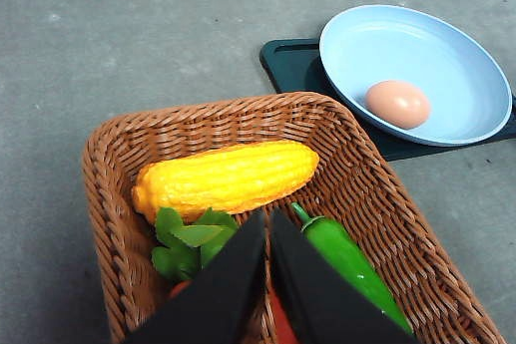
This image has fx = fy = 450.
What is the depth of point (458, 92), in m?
0.502
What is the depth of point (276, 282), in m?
0.101
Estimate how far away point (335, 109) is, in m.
0.357
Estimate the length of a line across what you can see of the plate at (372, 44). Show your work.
True size ~ 20.2 cm
Edges: (323, 30), (505, 121)
Size in pixels = sqrt((505 - 323)**2 + (121 - 30)**2) = 203 px
